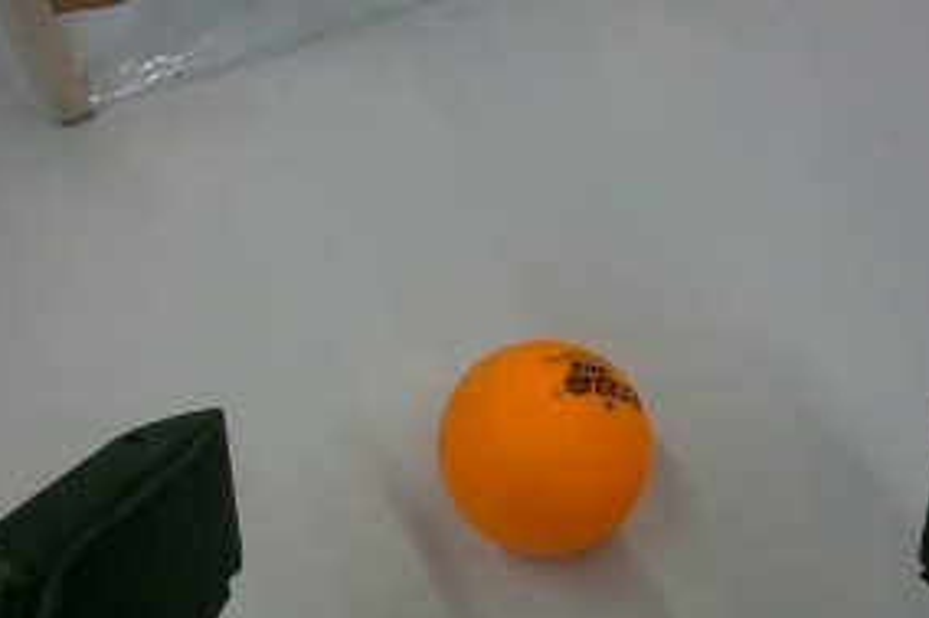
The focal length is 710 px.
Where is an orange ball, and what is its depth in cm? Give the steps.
Position in the image: (541, 426)
Opposite edges: (544, 341), (544, 554)
Size in pixels = 554 - 341 = 213 px
Real size ~ 3.8 cm
Distance from the camera = focal length * real size / size in pixels = 710 * 3.8 / 213 = 12.7 cm
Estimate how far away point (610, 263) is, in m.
0.18
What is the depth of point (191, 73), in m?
0.21
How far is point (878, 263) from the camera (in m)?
0.18
